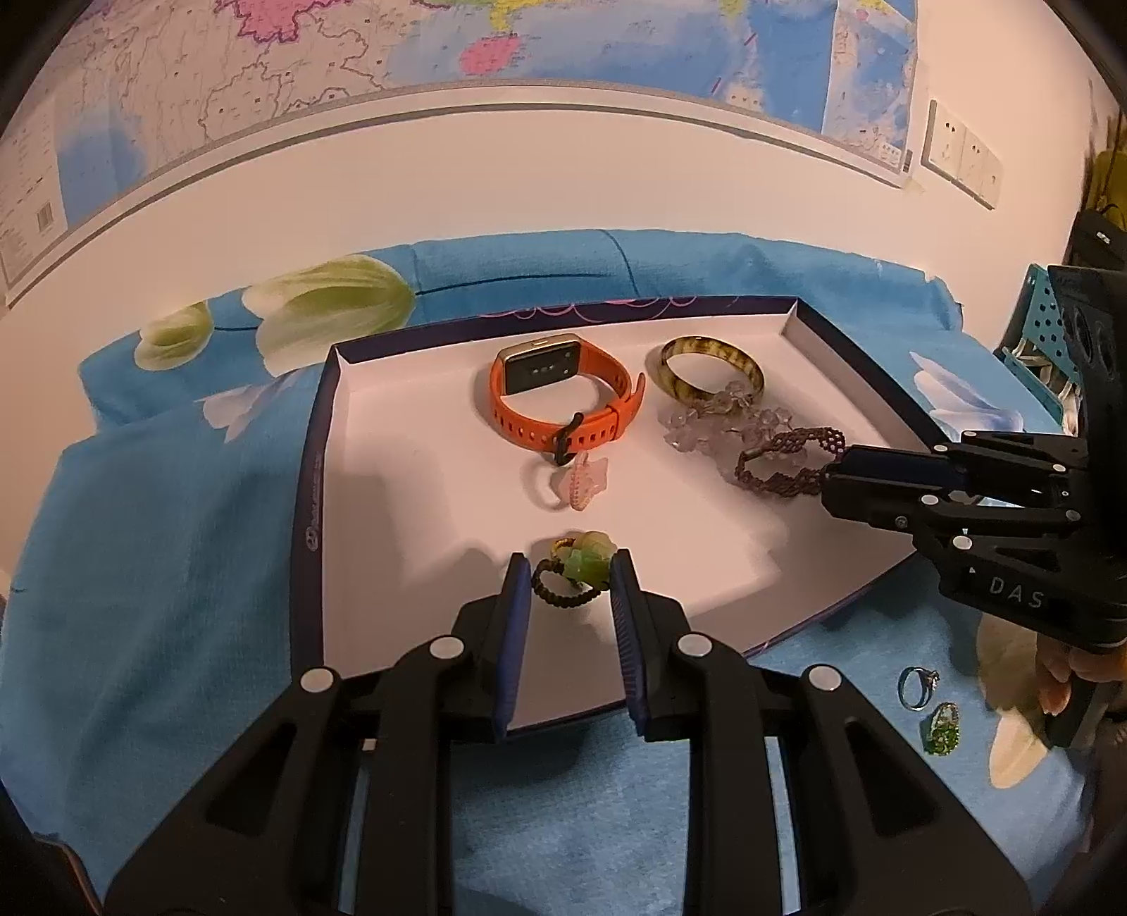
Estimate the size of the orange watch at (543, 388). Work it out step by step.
Actual span ≈ 6.7 cm
Opposite edges: (494, 362), (624, 431)
Apparent span = sqrt((624 - 494)^2 + (431 - 362)^2) = 147 px
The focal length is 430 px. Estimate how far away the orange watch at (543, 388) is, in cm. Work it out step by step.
Distance = focal length * actual span / apparent span = 430 * 6.7 / 147 = 19.6 cm
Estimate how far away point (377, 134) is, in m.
0.20
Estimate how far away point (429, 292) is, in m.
0.26
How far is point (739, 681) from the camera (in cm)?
6.6
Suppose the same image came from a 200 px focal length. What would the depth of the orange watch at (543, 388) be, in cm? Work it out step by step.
Distance = focal length * actual span / apparent span = 200 * 6.7 / 147 = 9.1 cm
